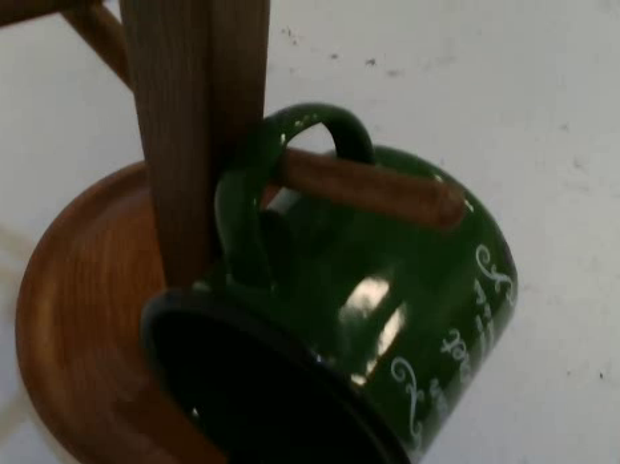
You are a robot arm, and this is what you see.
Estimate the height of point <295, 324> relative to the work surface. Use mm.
approx. 140 millimeters

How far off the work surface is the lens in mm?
approx. 310 millimeters

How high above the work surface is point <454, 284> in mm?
approx. 125 millimeters

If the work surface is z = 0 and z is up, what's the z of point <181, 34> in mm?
approx. 189 millimeters

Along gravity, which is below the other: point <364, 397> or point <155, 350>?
point <155, 350>

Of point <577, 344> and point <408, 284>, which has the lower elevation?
point <577, 344>

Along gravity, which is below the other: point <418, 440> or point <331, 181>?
point <418, 440>

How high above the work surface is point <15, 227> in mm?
approx. 0 millimeters

